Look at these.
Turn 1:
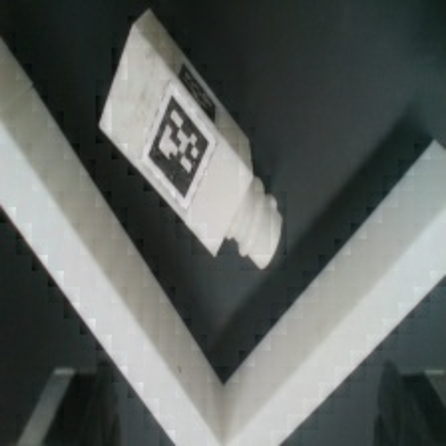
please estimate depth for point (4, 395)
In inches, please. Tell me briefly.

From the lens, point (4, 395) is about 8.3 inches away.

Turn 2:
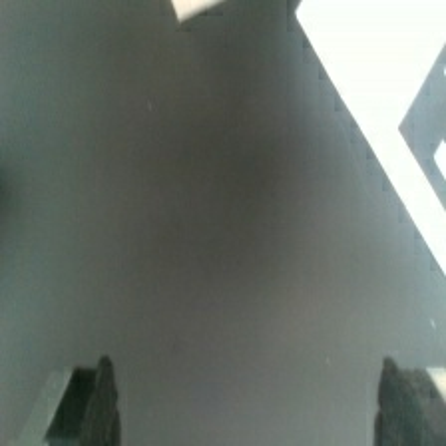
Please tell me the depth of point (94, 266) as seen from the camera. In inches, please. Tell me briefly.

The distance from the camera to point (94, 266) is 5.9 inches.

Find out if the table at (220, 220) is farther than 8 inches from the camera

Nope

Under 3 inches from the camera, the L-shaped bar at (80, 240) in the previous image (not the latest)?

Nope

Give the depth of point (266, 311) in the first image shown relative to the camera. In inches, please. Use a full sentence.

The picture puts point (266, 311) in the first image shown at a depth of 7.7 inches.

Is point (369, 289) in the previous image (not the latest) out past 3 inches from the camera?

Yep

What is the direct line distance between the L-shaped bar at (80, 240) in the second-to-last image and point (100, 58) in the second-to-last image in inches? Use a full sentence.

The direct distance between the L-shaped bar at (80, 240) in the second-to-last image and point (100, 58) in the second-to-last image works out to 2.0 inches.

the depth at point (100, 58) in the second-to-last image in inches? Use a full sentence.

In camera coordinates, point (100, 58) in the second-to-last image has a depth of 6.2 inches.

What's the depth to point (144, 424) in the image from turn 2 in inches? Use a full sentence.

The picture puts point (144, 424) in the image from turn 2 at a depth of 5.9 inches.

